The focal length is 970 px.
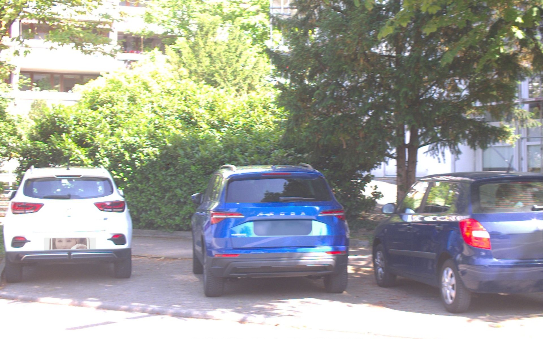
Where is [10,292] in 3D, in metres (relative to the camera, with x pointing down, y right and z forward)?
(1.60, -3.31, 12.35)

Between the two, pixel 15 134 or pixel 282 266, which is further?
pixel 15 134

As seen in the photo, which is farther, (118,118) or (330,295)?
(118,118)

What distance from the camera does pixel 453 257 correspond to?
10.5 metres

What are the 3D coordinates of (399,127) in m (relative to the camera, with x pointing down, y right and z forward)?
(-0.71, 2.41, 18.01)

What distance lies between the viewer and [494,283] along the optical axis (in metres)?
9.75

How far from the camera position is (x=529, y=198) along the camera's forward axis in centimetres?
1049

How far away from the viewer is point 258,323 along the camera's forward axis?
10.2 metres

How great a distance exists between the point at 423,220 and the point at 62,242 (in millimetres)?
5026

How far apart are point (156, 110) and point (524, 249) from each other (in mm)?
15555

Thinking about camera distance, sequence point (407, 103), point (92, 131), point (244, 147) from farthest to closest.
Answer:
1. point (92, 131)
2. point (244, 147)
3. point (407, 103)

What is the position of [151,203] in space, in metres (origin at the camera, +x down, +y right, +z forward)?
(0.80, -2.52, 20.71)

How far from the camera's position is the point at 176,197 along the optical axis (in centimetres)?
2036

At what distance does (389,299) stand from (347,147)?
8.13m

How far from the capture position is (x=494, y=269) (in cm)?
976

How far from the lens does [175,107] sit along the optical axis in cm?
2372

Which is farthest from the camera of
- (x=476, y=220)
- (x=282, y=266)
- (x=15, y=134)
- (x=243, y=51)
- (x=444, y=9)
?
(x=243, y=51)

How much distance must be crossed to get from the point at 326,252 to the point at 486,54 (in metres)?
6.49

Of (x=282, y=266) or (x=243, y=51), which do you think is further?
(x=243, y=51)

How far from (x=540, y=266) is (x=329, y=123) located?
27.1 ft

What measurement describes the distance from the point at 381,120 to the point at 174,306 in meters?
6.89

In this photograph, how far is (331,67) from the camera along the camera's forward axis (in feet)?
55.9

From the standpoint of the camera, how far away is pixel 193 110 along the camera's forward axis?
2400 centimetres
